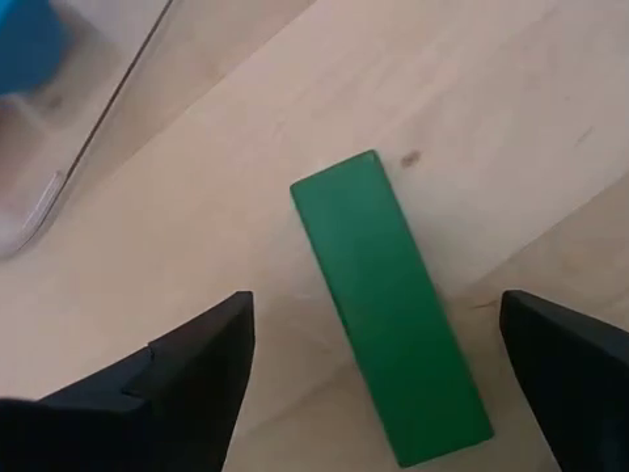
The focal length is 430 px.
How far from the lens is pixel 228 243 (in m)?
0.132

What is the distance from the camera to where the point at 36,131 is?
14.8 centimetres

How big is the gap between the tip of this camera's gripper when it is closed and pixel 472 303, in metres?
0.029

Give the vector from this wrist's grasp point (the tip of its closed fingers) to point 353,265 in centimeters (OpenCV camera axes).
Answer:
(-0.5, -1.3, 0.1)

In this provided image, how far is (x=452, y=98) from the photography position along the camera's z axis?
0.398 feet

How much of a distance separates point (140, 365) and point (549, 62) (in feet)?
0.415

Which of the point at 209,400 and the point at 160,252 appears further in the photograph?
the point at 160,252

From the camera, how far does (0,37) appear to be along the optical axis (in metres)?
0.130

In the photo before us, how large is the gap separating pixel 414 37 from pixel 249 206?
0.232 feet

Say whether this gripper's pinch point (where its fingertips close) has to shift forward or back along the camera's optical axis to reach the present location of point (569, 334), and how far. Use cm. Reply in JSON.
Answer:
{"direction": "back", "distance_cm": 3.3}

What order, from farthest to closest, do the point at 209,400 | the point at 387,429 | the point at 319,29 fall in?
1. the point at 319,29
2. the point at 387,429
3. the point at 209,400

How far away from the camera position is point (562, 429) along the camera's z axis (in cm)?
7.8

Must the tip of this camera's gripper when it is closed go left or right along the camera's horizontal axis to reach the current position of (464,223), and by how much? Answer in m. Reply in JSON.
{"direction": "right", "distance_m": 0.027}

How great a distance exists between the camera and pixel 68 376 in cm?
14.0

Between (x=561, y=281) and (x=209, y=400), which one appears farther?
(x=561, y=281)

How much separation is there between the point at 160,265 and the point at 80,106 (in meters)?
0.061

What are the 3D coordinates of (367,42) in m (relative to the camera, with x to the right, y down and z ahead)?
(0.016, -0.058, 0.128)

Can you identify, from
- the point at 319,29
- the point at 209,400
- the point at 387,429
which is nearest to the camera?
the point at 209,400

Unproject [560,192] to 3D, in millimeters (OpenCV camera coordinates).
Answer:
(68, -12, 113)

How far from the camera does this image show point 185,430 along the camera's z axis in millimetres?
70

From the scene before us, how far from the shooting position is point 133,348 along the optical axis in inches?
5.35

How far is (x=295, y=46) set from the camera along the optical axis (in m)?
0.133

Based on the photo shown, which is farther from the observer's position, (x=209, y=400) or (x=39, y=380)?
(x=39, y=380)

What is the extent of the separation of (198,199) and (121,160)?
0.101 feet

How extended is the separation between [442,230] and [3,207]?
0.477ft

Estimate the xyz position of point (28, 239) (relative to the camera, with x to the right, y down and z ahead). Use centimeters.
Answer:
(-9.6, 0.1, 14.6)

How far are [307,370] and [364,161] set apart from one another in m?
0.062
